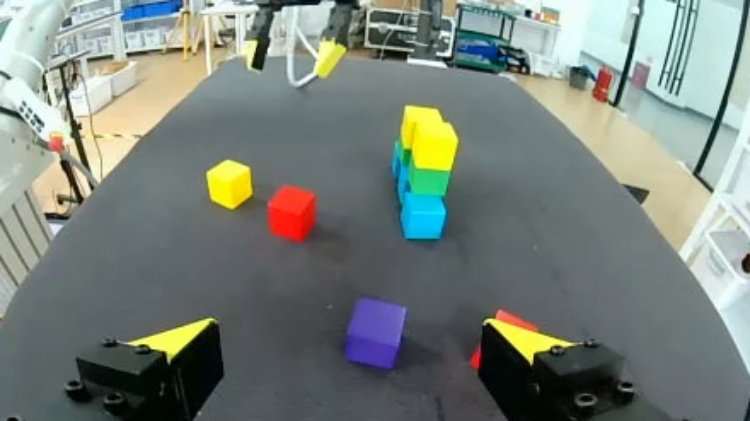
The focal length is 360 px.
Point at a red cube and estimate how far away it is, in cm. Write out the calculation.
Pixel: (290, 212)
Endpoints: (291, 186), (291, 239)
Apparent size = 239 − 186 = 53 px
Physical size ≈ 4.3 cm
Depth = focal length × physical size / apparent size = 360 × 4.3 / 53 = 29.2 cm
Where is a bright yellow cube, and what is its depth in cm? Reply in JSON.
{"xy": [415, 113], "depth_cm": 30.7}
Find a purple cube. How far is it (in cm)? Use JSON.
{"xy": [374, 338], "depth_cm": 18.9}
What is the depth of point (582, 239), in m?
0.310
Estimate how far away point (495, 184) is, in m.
0.380
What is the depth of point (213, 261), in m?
0.261
